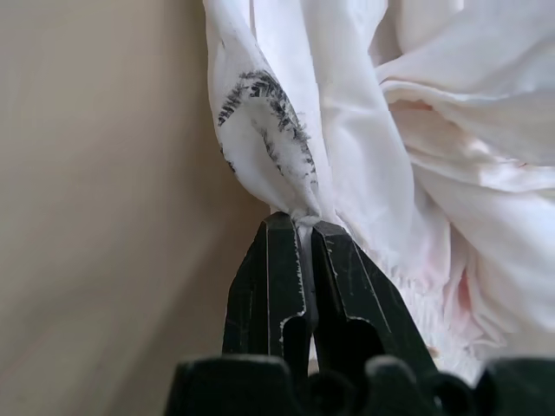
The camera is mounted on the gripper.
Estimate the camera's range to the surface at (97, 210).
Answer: ~101 mm
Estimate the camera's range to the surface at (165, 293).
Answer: ~109 mm
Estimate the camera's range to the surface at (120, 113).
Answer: ~106 mm
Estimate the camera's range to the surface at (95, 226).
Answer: ~100 mm
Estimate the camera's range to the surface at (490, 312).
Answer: ~167 mm
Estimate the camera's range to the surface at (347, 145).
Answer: ~118 mm
